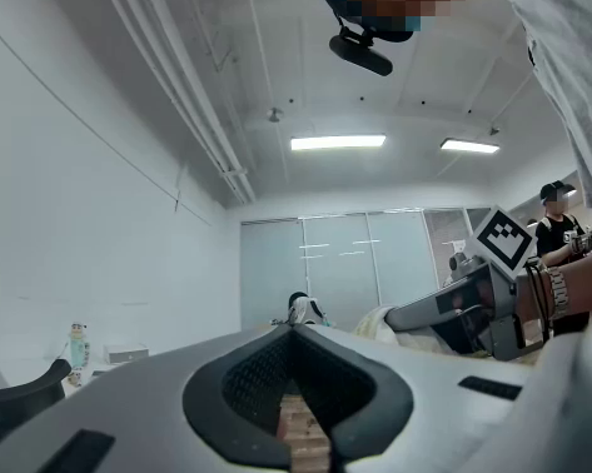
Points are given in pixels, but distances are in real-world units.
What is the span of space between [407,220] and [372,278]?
4.161 feet

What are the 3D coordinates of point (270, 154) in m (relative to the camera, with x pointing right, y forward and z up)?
(-0.456, 3.284, 1.513)

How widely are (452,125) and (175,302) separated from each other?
481.1cm

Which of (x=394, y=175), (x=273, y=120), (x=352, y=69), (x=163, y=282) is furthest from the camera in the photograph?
(x=394, y=175)

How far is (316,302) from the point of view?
6.947ft

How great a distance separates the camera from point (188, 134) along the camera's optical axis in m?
2.10

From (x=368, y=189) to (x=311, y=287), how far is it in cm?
205.7

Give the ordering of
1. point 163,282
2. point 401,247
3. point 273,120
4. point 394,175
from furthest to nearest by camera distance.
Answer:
point 394,175 → point 401,247 → point 273,120 → point 163,282

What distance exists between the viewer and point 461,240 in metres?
3.02

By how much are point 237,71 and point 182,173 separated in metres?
1.55

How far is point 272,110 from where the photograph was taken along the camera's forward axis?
1720 mm

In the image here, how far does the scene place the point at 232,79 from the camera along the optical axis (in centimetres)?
197.3

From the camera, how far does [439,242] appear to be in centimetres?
303.2

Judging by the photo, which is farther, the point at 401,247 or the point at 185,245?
the point at 401,247

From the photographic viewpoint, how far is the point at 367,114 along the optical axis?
2473mm

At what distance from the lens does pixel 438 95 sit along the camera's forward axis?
2.20 meters

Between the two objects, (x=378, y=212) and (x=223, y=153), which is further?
(x=378, y=212)

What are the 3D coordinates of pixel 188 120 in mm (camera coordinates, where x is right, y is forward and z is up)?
(-1038, 1501, 1126)

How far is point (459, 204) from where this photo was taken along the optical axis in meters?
3.20

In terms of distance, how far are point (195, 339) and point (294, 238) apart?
6.809ft

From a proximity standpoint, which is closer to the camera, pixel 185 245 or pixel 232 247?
pixel 185 245

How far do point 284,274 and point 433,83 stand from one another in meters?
3.84

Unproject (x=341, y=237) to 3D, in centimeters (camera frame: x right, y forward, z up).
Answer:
(75.8, 313.2, -1.1)
